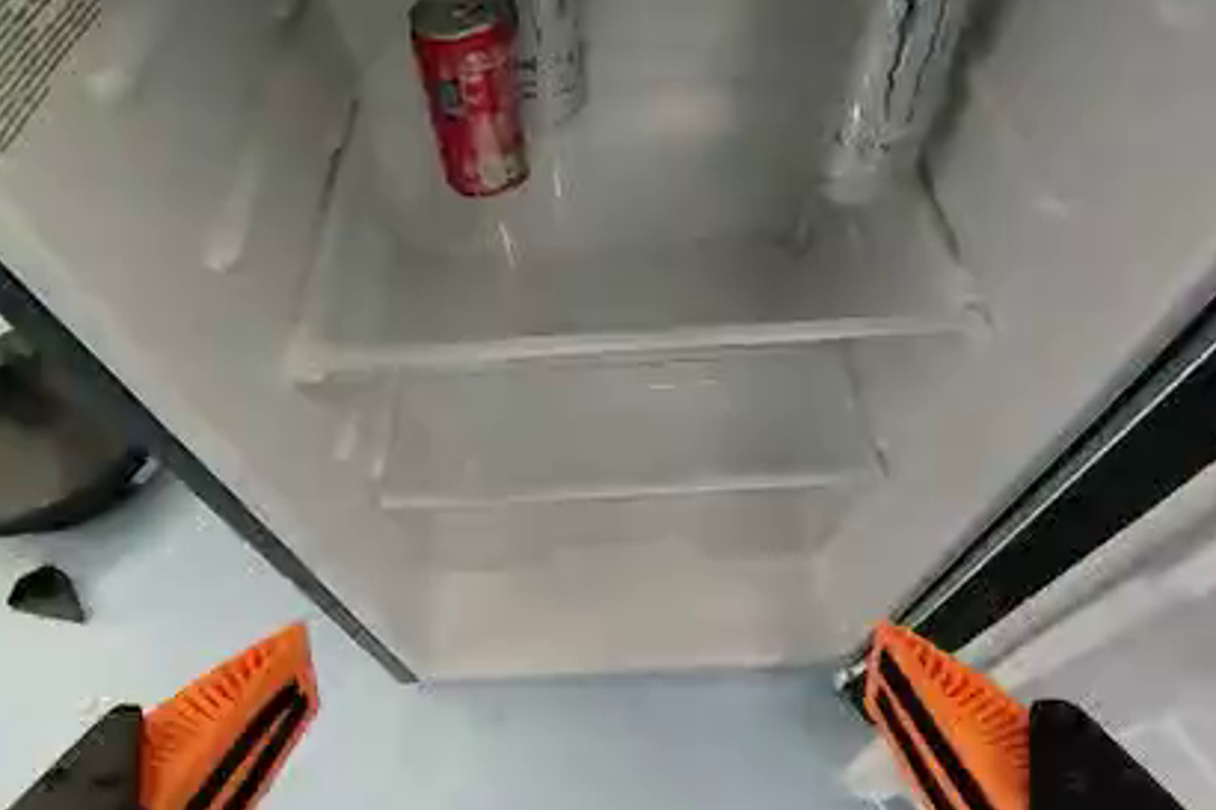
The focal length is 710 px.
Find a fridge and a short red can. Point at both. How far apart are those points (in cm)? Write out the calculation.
Fridge: pixel (114, 194), depth ≈ 26.4 cm
Short red can: pixel (473, 96), depth ≈ 40.2 cm
Gap in the image plane ≈ 16.0 cm
Depth gap = 40.2 - 26.4 = 13.8 cm
Straight-line distance = sqrt(gap in the image plane^2 + depth gap^2) = sqrt(16.0^2 + 13.8^2) = 21.1 cm
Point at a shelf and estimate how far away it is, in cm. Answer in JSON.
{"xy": [630, 339], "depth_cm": 40.0}
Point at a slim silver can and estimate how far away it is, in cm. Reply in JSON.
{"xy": [544, 1], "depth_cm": 42.6}
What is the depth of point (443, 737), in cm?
67.8
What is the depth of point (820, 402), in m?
0.604
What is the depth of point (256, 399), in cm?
36.9
